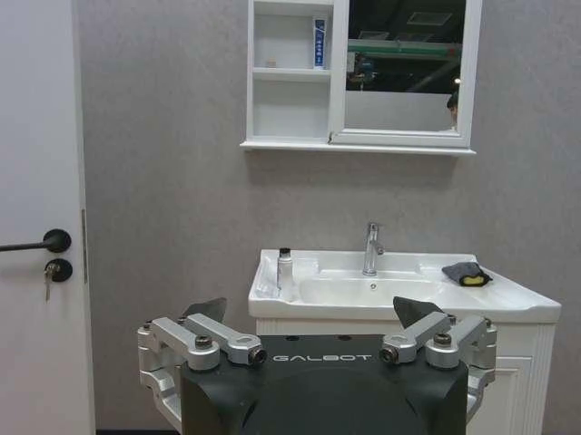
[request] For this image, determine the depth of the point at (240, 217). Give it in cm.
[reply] 131.5 centimetres.
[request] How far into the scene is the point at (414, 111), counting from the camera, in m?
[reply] 1.199 metres.
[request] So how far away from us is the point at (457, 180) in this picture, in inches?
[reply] 51.4 inches.
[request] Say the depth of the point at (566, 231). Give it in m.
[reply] 1.335 metres.
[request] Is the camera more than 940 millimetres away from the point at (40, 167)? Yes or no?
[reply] No.
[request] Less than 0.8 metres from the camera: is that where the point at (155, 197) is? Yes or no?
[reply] No.
